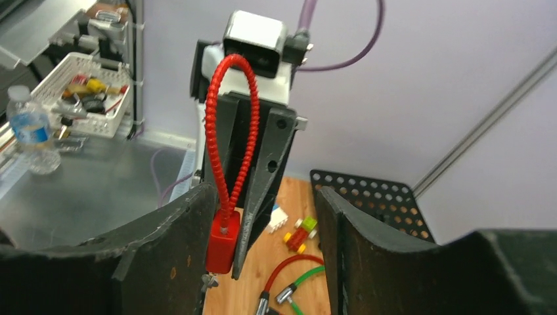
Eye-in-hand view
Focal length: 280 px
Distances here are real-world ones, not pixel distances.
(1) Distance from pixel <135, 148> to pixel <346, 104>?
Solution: 63.8 centimeters.
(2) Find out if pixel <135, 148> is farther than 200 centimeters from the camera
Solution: No.
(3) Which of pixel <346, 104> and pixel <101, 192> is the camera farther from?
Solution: Pixel <346, 104>.
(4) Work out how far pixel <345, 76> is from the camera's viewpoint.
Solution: 77.3 centimeters.
